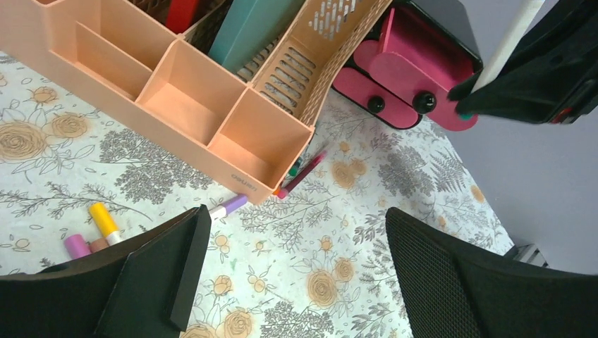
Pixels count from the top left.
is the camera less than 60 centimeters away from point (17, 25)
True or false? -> True
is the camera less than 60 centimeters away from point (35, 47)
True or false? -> True
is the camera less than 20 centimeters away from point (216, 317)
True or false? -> False
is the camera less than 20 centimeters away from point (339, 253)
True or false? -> False
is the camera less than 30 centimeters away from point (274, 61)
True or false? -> False
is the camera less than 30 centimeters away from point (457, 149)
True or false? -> False
